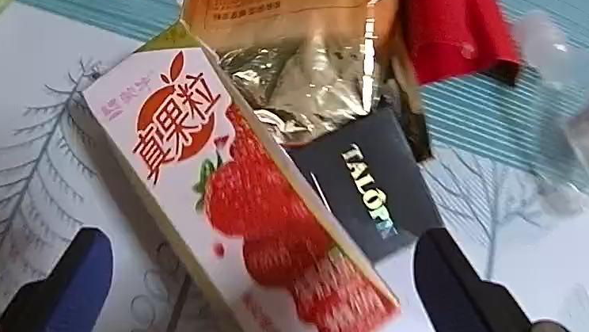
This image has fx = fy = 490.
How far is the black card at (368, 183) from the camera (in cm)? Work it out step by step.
Real size: about 6.0 cm
Opposite edges: (340, 127), (402, 249)
Size in the image = sqrt((402 - 340)^2 + (249 - 127)^2) = 137 px
Depth = focal length * real size / size in the image = 490 * 6.0 / 137 = 21.5 cm
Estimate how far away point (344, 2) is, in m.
0.22
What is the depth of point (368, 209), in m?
0.20
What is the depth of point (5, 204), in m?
0.19
